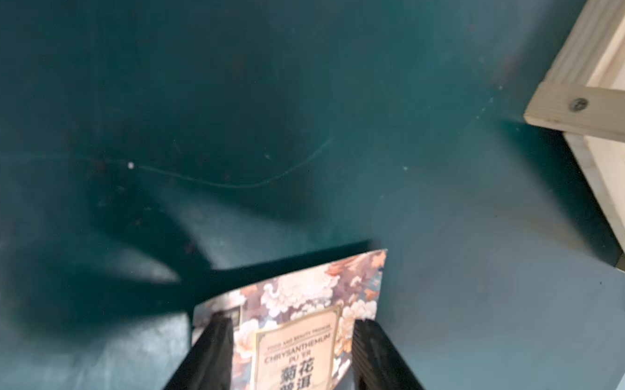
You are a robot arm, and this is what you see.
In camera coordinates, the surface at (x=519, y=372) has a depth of 11.4 in.
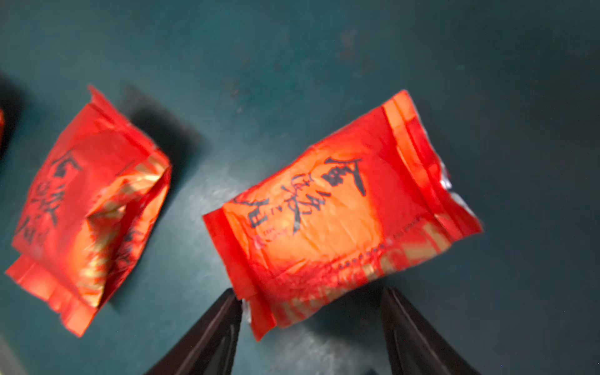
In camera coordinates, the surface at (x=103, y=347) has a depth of 4.7 in.
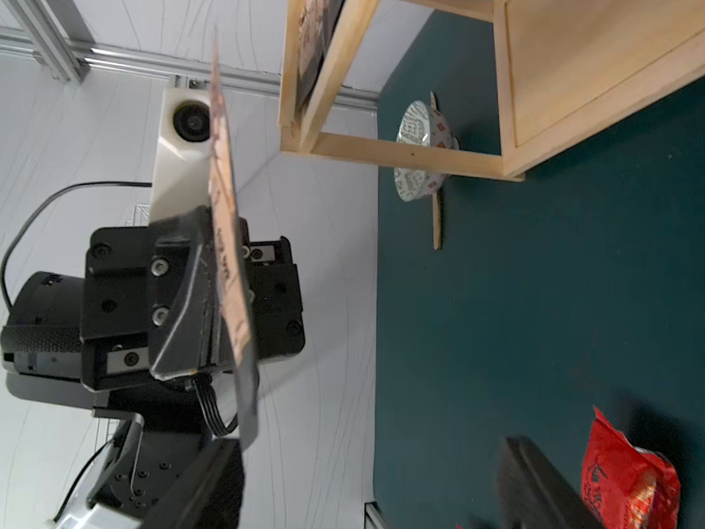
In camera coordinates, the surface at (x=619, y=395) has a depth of 11.4 in.
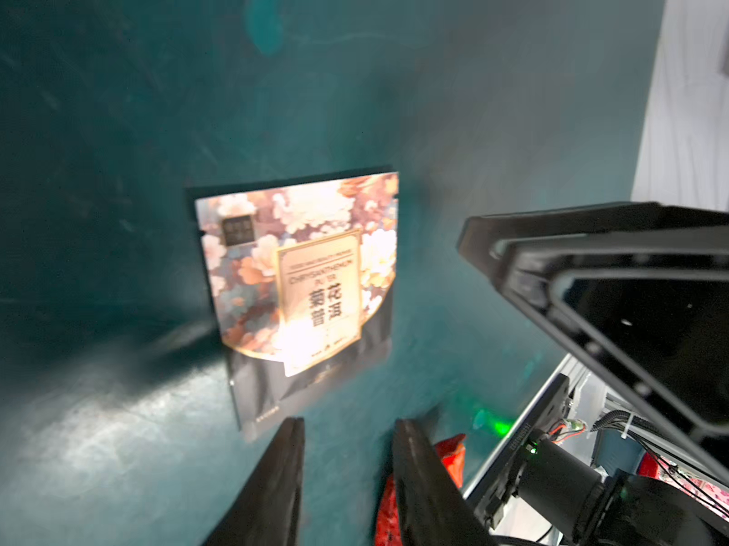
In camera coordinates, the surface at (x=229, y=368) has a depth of 4.3 in.
